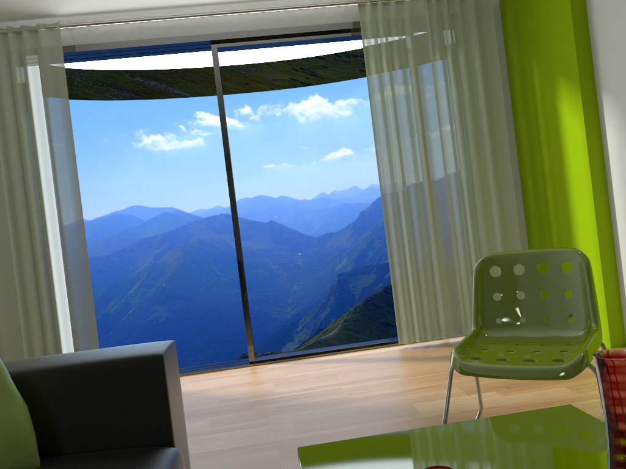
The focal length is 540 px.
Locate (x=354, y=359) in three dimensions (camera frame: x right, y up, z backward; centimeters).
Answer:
(29, -89, -385)

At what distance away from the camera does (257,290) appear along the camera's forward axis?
10198mm

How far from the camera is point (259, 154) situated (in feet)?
33.5

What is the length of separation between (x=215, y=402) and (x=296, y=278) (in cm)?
705

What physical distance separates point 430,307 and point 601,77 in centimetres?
188

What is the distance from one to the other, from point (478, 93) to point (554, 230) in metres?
1.16

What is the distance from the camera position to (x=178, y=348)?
32.4 feet

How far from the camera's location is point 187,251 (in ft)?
32.7

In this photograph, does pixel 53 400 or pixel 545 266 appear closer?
pixel 53 400

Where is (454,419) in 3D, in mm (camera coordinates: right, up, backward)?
(653, -853, -2500)

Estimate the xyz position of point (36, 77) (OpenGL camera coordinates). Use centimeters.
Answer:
(-193, 109, -378)

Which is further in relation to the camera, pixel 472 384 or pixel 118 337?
pixel 118 337

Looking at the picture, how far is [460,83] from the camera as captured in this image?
4.09 m

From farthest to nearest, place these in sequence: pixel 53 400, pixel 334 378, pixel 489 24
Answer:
1. pixel 489 24
2. pixel 334 378
3. pixel 53 400

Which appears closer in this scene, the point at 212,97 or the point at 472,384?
the point at 472,384

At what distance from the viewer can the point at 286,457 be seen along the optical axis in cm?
230

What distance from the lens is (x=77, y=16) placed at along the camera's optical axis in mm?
3808

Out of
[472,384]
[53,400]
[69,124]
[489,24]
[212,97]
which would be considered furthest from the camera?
[212,97]

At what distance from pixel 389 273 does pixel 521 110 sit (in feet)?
20.5

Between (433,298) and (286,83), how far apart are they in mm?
7184

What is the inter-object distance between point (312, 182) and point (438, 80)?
628 centimetres

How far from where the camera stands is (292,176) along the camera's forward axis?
10.3 meters

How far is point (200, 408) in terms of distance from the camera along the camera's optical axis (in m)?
3.14
